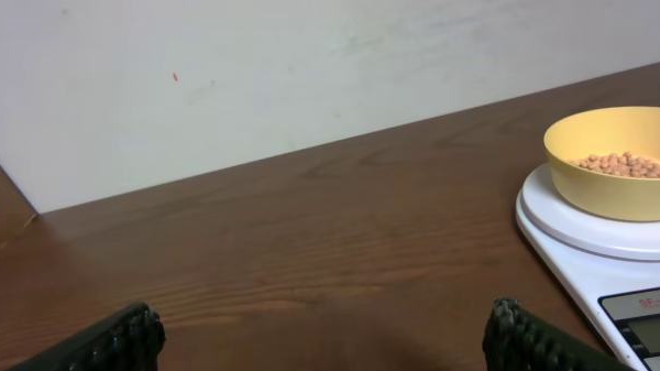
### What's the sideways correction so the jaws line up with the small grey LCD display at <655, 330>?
right: 198 millimetres

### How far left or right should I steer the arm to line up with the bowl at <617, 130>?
right: 258 millimetres

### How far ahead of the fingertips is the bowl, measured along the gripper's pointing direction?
236 millimetres

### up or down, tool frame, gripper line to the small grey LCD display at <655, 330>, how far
down: 92 millimetres

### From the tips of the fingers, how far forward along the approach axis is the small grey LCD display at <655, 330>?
85 millimetres

